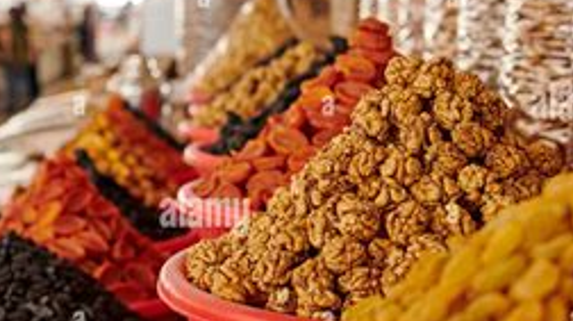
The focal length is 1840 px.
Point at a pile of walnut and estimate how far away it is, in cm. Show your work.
Pixel: (378, 194)
Edges: (219, 294), (510, 112)
Apparent span = sqrt((510 - 219)**2 + (294 - 112)**2) = 343 px
True span ~ 19.6 cm
Distance = focal length * true span / apparent span = 1840 * 19.6 / 343 = 105.1 cm
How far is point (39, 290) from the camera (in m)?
1.249
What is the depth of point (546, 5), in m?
1.289
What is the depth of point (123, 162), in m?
1.731
